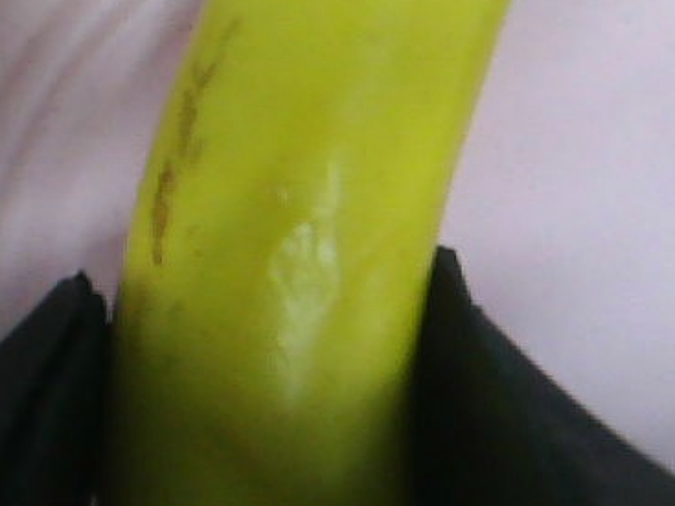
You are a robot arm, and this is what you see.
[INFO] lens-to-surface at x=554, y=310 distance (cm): 15.2
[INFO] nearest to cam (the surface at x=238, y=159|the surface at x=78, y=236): surface at x=238, y=159
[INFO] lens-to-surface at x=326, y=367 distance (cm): 10.8
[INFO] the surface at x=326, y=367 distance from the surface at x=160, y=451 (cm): 2.2
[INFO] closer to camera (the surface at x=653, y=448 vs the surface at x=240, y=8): surface at x=240, y=8
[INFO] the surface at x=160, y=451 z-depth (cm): 10.9
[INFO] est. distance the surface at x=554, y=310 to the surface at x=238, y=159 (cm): 6.8
